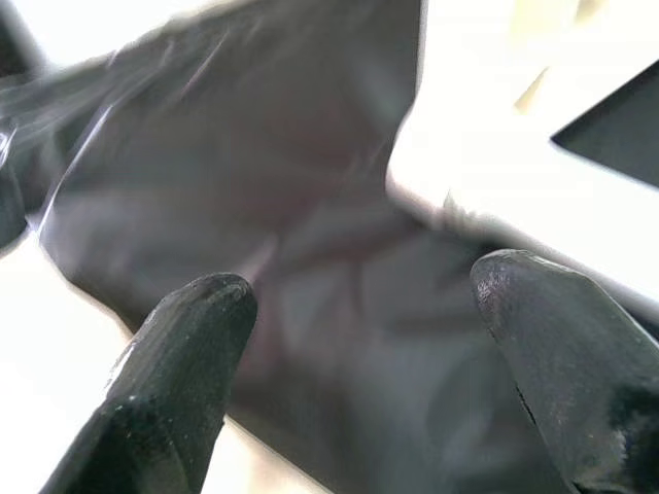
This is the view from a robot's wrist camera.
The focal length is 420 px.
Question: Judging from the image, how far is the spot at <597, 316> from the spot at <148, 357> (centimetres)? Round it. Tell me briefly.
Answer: Roughly 7 cm in a straight line.

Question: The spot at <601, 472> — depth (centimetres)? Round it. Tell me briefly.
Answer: About 6 cm.

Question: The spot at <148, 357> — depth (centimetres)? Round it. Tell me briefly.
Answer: The depth is 6 cm.

